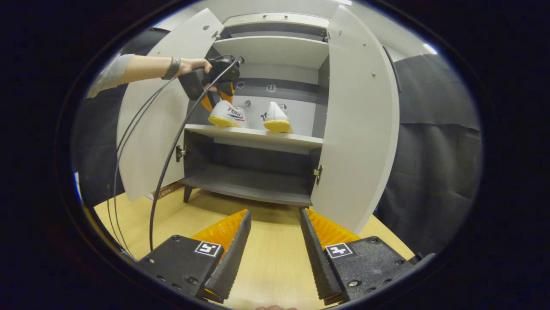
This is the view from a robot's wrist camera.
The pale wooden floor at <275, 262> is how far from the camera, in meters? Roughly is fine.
0.24 meters
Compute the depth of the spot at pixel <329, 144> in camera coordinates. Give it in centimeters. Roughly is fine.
31 centimeters
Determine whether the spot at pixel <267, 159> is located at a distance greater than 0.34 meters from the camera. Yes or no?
Yes
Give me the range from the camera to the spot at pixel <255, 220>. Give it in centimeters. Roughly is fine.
42 centimeters
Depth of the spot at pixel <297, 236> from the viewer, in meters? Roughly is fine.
0.36 meters
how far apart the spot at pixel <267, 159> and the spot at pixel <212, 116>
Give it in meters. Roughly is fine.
0.36 meters
